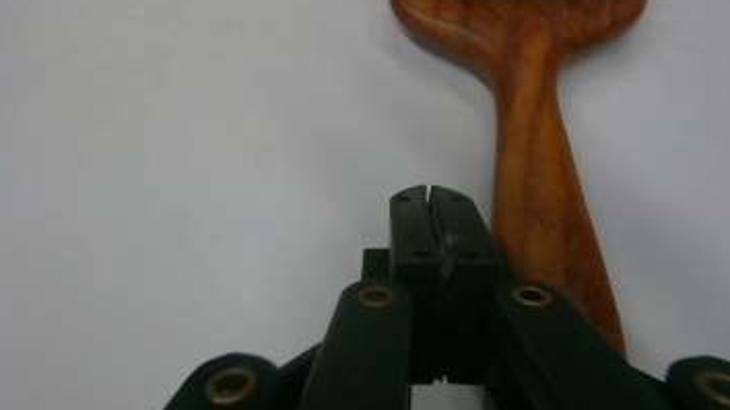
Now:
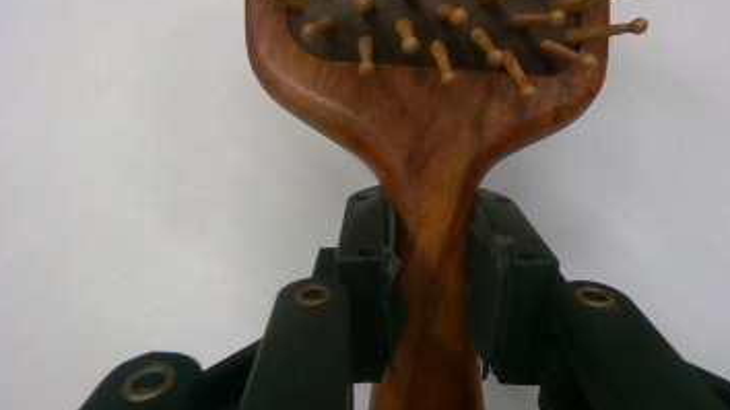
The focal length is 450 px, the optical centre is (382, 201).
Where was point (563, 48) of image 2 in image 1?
moved
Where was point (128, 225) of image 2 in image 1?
[87, 59]
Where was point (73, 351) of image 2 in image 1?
[2, 182]
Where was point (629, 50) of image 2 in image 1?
out of view
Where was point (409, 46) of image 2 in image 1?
moved
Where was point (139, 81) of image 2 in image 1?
out of view
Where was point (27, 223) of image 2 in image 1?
out of view
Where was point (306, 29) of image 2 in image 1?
moved
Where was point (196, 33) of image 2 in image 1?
out of view
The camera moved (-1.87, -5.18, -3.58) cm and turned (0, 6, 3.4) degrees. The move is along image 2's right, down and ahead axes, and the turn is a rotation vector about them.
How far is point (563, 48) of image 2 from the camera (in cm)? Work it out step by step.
In image 1: it moved, so can't triangulate
Depth: about 8.5 cm
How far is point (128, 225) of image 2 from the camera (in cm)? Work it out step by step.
In image 1: (87, 59)
Lens distortion: small
Corrected for the turn = (87, 59) rotated by (0, -6, -3.4) degrees = (6, 68)
Shift in y = 68 - 225 = -157 px
Pixels from centre = 68 - 201 = -133 px
Depth = (focal length * move down - pixels from centre * move ahead) / shift = (450 * (-5.18) - (-133) * (-3.58)) / (-157) = (-2331 - 476.14) / (-157) = -2807.14 / (-157) = 17.9 cm
